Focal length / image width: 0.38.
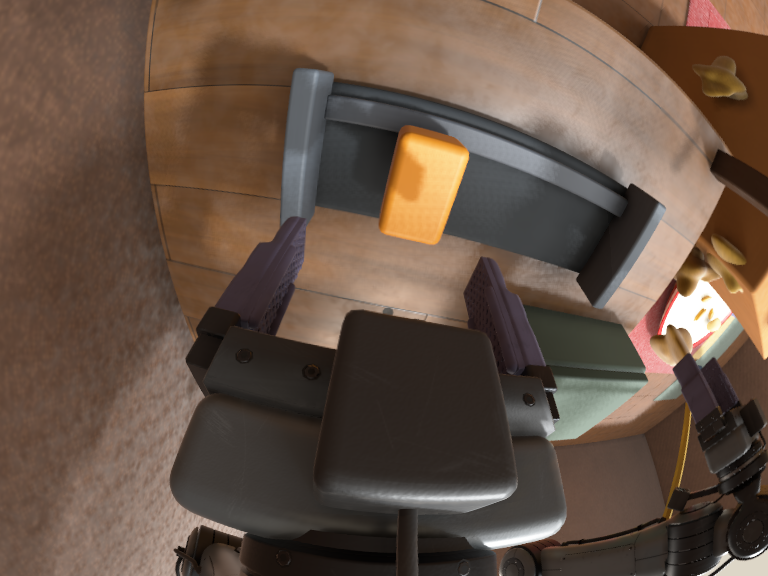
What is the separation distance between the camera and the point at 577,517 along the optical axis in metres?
1.976

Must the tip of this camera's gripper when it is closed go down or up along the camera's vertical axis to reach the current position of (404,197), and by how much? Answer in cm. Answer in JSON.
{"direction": "up", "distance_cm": 5.3}

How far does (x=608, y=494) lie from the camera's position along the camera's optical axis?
2.166m

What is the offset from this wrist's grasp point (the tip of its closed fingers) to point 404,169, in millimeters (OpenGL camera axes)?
(11, 71, -45)

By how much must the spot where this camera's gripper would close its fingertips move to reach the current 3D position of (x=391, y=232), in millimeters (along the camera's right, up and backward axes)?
(2, 29, -80)

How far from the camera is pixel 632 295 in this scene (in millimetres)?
392

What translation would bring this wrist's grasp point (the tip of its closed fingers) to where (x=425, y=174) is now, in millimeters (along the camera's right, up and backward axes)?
(27, 68, -46)

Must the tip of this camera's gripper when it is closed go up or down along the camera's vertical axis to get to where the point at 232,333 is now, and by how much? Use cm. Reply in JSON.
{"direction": "down", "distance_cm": 2.9}

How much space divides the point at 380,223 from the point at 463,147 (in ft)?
0.299

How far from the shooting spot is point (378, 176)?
284 millimetres

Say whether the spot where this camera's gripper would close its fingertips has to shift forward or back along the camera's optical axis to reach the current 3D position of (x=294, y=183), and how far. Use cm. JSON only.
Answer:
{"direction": "forward", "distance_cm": 7.7}

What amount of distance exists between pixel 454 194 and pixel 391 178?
0.166 ft

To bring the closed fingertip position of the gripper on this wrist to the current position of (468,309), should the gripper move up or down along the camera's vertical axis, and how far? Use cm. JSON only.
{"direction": "down", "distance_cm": 2.9}

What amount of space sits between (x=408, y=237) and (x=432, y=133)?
90 millimetres

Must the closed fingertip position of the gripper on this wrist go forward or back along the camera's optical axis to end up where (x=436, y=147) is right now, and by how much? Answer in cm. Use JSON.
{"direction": "forward", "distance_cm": 3.3}

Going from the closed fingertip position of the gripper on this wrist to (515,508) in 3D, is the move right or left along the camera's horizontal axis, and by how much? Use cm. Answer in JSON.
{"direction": "right", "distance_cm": 2.6}

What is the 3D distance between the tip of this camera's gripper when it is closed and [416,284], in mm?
253

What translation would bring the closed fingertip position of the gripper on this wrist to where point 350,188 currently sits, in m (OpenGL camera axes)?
(-0.039, 0.089, -0.137)

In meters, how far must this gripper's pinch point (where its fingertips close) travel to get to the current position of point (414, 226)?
0.085

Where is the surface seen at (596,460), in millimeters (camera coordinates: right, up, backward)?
(2738, -2222, -2557)
